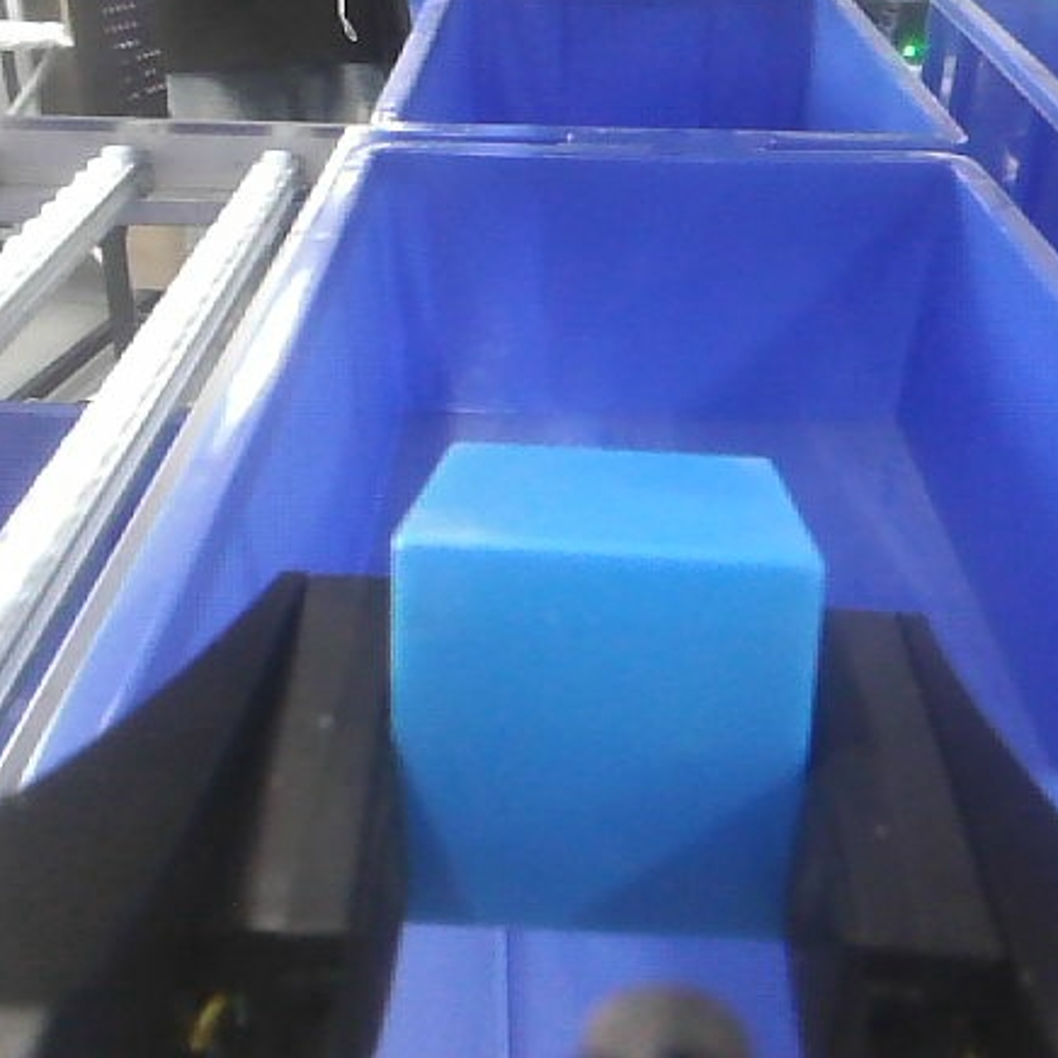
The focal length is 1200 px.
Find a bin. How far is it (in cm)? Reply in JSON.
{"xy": [651, 304], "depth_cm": 69.1}
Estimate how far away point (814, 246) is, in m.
0.675
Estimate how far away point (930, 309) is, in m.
0.674
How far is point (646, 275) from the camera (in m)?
0.682
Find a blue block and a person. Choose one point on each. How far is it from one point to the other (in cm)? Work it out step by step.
Blue block: pixel (610, 683), depth ≈ 9.6 cm
Person: pixel (277, 3), depth ≈ 176.8 cm
Difference in the image plane ≈ 76.7 cm
Depth difference = 176.8 − 9.6 = 167.2 cm
Straight-line distance = √(difference in the image plane² + depth difference²) = √(76.7² + 167.2²) = 184.0 cm
